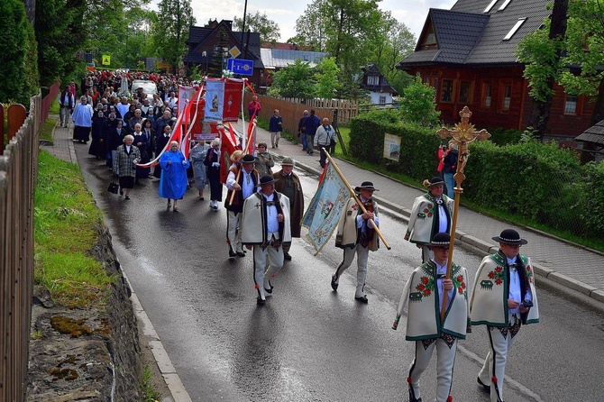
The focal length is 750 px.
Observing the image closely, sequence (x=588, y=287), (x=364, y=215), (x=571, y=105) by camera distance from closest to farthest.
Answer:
(x=364, y=215) → (x=588, y=287) → (x=571, y=105)

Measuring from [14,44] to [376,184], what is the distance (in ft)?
39.1

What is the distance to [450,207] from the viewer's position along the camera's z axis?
12.1m

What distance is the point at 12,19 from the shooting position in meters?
16.5

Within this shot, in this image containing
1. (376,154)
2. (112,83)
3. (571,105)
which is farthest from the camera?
(112,83)

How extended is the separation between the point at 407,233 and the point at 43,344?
7.36 meters

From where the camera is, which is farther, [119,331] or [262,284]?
[262,284]

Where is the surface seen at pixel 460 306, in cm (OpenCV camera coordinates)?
(159, 107, 751)

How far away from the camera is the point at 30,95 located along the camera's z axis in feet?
59.1

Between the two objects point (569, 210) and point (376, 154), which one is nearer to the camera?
point (569, 210)

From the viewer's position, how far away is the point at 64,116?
3228 cm

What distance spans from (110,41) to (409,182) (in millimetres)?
30672

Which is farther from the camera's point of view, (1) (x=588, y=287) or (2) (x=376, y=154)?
(2) (x=376, y=154)

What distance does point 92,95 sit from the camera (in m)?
36.7

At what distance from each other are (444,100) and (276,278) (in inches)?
1132

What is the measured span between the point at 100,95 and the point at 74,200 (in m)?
35.0

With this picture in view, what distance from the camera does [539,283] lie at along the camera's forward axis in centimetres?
1374

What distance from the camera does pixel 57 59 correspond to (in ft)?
83.5

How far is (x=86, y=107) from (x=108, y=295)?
21221mm

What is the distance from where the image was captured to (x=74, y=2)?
28.9 meters

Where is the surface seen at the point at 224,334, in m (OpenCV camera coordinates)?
(-1.02, 1.76, 9.84)

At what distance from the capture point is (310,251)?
14.9 metres

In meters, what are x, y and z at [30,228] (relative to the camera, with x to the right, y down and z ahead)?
(-2.17, 0.22, 5.96)
